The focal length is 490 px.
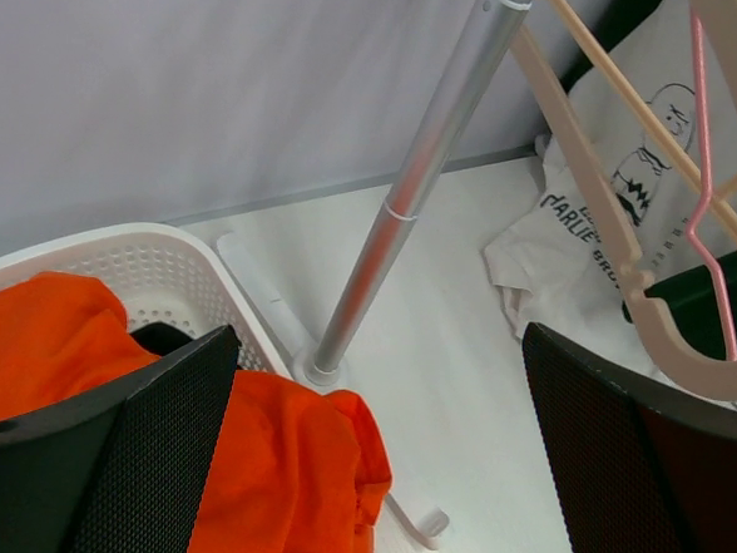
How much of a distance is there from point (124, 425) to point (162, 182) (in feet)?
1.53

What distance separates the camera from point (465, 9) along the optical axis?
498 millimetres

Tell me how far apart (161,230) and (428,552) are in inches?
14.58

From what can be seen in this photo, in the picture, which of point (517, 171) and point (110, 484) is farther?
point (517, 171)

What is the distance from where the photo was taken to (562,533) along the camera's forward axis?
0.46 meters

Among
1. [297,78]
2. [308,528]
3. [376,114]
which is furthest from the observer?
[376,114]

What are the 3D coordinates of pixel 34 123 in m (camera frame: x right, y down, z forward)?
(-0.269, -0.123, 0.395)

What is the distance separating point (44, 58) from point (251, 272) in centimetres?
24.7

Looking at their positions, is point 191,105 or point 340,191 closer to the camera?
point 191,105

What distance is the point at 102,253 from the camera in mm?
435

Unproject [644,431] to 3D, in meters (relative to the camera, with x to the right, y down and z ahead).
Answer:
(0.047, 0.027, 0.081)

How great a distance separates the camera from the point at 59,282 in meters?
0.36

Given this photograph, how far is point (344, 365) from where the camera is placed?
18.87 inches

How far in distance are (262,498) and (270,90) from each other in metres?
0.36

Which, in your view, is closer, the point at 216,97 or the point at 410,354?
the point at 216,97

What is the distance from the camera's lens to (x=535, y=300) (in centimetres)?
59.1

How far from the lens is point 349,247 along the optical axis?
0.58m

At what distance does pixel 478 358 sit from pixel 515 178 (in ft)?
1.03

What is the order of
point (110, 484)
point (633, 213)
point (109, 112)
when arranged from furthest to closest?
1. point (633, 213)
2. point (109, 112)
3. point (110, 484)

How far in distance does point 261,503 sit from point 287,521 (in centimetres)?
2.0

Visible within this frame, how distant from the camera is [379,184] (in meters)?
0.65

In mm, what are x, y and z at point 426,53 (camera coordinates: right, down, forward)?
(63, -244, 526)

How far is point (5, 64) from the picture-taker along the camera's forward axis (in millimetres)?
352
